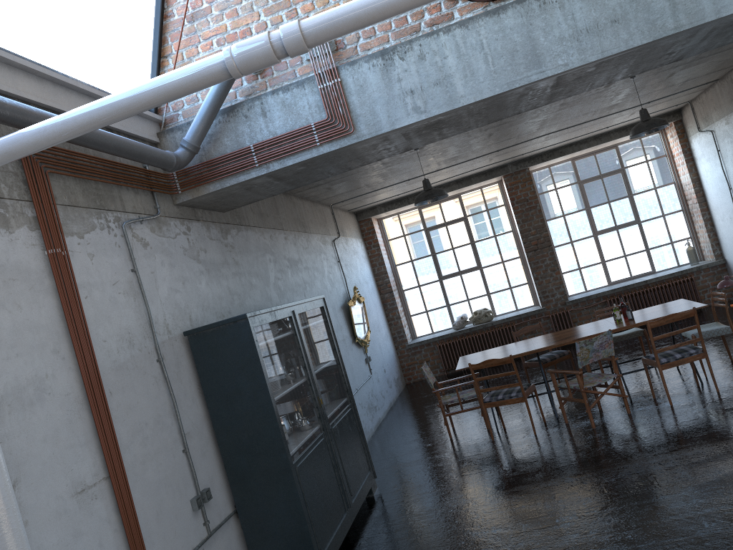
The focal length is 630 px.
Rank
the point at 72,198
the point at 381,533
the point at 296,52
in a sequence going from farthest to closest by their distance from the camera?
the point at 381,533
the point at 72,198
the point at 296,52

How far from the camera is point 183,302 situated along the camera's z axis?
5363 mm

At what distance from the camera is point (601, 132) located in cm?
1261

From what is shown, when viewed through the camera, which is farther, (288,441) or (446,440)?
(446,440)

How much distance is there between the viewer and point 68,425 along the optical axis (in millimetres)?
3650

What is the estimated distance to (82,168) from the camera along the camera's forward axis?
4456mm

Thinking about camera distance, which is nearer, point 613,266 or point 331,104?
point 331,104

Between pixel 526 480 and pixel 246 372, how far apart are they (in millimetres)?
2984

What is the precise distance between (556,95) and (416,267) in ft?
28.8

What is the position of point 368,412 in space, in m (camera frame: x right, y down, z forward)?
(0.03, 2.18, 10.11)

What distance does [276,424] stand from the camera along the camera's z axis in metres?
5.02

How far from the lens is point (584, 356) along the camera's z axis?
7.09 metres

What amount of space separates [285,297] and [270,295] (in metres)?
0.52

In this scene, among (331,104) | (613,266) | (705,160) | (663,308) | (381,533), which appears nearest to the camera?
(331,104)

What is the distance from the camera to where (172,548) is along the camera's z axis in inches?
168

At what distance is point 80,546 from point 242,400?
1759mm

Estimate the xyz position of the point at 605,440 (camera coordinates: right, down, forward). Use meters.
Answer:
(2.49, 1.72, 6.60)

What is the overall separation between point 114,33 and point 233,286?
2547 mm

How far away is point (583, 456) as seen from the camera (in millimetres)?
6339

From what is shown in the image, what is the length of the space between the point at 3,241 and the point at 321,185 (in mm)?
6158

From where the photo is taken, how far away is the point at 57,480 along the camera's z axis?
3457 millimetres

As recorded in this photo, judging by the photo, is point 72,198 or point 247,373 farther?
point 247,373

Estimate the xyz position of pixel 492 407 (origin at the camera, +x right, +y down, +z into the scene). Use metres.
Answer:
(1.63, 1.73, 8.26)
